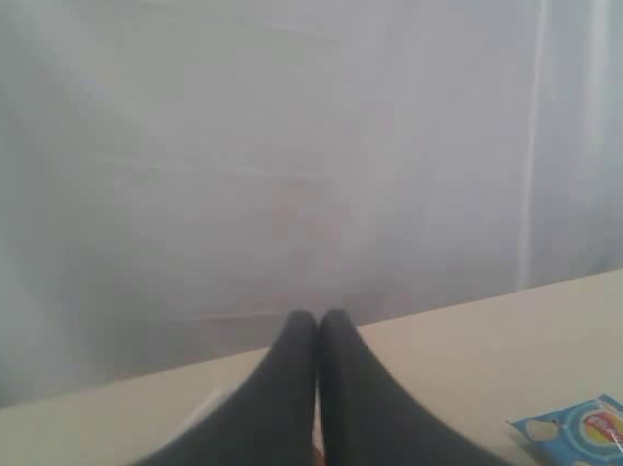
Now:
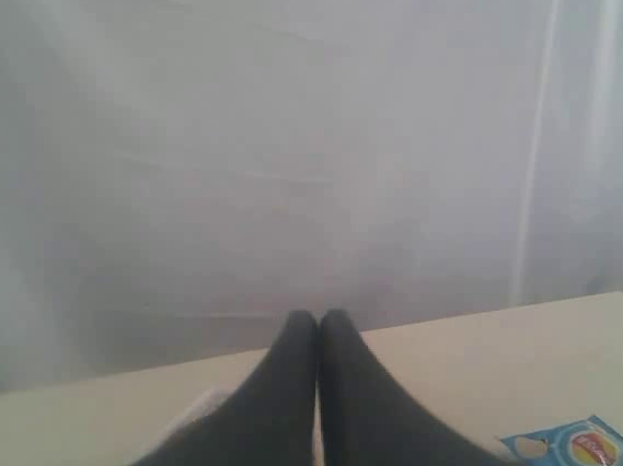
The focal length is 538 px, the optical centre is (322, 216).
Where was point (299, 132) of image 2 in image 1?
[292, 128]
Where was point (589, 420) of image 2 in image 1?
[599, 399]
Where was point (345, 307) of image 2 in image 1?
[346, 304]
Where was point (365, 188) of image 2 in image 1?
[362, 180]
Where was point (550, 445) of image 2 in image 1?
[561, 426]
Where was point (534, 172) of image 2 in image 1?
[532, 154]
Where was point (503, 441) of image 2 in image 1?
[514, 425]
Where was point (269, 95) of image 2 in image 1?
[260, 92]
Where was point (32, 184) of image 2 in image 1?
[27, 195]
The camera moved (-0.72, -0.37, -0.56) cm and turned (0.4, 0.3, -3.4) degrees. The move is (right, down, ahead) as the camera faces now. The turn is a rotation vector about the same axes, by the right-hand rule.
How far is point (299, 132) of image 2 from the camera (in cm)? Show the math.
Same point in image 1: (292, 128)
Lens distortion: small
Corrected for the turn = (292, 128) rotated by (-0.4, -0.3, 3.4) degrees = (294, 130)
Parallax in x = 294 - 299 = -5 px, too small to triangulate
Depth by eye: about 94.8 cm
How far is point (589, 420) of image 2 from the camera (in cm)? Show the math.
Same point in image 1: (599, 399)
Lens distortion: small
Corrected for the turn = (599, 399) rotated by (-0.4, -0.3, 3.4) degrees = (585, 419)
Parallax in x = 585 - 589 = -4 px, too small to triangulate
Depth by eye: about 58.2 cm
